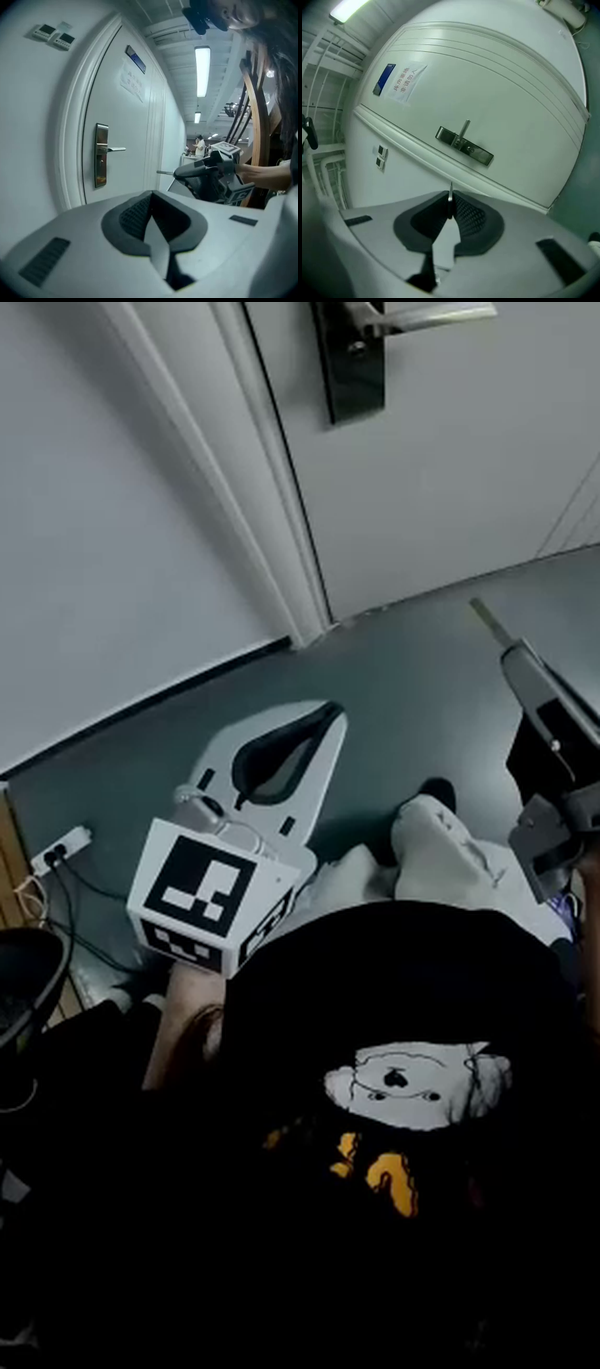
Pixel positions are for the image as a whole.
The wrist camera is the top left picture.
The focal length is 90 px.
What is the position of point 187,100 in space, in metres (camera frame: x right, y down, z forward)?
(1.182, -1.496, 2.356)

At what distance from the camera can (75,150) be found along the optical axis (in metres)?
0.30

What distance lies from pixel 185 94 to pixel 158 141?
1954 mm

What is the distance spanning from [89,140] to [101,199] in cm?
33.3

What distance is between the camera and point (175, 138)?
2023 millimetres

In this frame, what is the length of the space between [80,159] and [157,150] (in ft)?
2.87

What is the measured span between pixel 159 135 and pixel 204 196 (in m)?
0.95

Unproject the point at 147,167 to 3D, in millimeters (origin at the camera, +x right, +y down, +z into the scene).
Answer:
(-15, 194, 884)

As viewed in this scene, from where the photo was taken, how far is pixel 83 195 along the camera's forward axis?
33.5cm

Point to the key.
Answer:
(165, 172)

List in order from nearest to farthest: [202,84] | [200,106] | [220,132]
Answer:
1. [202,84]
2. [200,106]
3. [220,132]

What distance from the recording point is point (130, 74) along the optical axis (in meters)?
0.52

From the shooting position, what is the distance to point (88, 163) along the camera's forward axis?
0.36 m

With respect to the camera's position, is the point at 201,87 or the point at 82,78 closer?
the point at 82,78

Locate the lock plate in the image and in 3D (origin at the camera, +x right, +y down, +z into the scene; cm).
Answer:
(102,154), at (-23.8, 2.8, 41.6)

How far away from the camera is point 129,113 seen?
0.58 metres

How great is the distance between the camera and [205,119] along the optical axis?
350.6 cm

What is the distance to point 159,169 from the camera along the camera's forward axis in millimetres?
1151

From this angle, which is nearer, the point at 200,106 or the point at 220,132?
the point at 200,106
